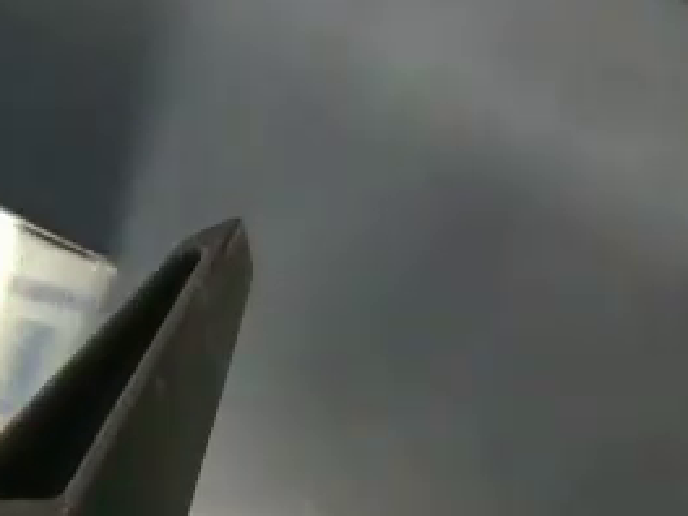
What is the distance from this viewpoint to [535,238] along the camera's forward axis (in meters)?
0.209

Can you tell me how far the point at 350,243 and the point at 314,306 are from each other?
17 mm

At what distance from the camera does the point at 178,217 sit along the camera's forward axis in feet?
0.673

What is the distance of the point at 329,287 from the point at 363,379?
0.023 meters

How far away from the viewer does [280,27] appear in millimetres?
213

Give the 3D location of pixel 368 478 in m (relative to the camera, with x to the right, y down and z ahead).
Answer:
(0.007, 0.051, 0.200)

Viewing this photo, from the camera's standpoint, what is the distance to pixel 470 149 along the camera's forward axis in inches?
8.29

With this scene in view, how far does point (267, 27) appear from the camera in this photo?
21.3 centimetres

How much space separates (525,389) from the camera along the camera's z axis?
20.3 cm

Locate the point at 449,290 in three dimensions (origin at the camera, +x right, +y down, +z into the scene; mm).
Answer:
(26, 8, 206)

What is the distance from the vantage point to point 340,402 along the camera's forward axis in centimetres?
20.2

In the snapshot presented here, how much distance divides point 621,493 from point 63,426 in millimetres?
149

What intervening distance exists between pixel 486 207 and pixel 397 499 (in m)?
0.073

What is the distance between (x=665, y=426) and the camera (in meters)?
0.203

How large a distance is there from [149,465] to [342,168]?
0.122 m

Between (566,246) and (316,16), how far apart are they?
82mm

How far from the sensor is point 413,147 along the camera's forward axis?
210mm

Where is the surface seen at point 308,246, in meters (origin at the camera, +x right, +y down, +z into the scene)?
(-0.007, -0.003, 0.206)
